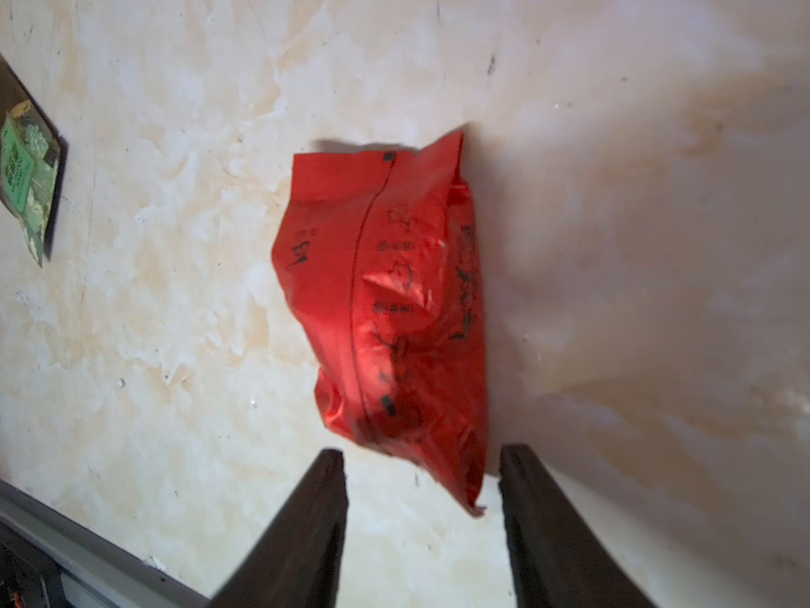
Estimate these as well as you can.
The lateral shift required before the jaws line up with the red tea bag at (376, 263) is 1.0 cm left.
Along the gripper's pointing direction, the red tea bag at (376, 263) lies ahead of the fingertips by 1.3 cm.
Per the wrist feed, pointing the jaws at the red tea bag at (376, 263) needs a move up.
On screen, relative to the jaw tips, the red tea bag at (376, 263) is higher.
